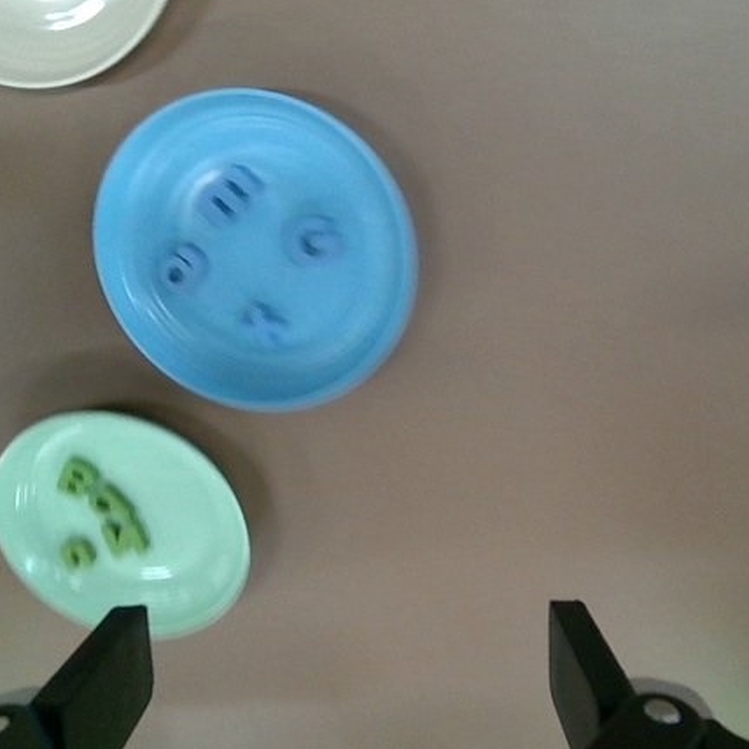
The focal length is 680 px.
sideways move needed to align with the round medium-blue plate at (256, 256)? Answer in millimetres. 74 mm left
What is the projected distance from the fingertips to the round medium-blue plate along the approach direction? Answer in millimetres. ~280 mm
